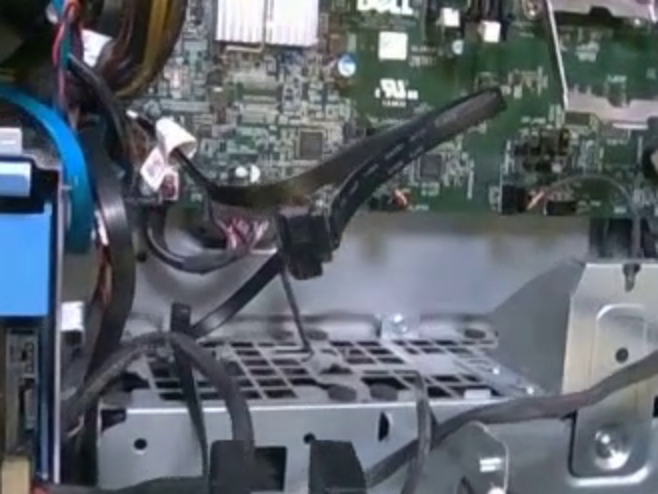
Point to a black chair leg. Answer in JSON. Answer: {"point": null}
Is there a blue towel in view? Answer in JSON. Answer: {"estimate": false}
How much distance lies between the surface at (589,311) and the surface at (291,91), point to point, in inches? Answer in JSON. Answer: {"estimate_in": 5.9}
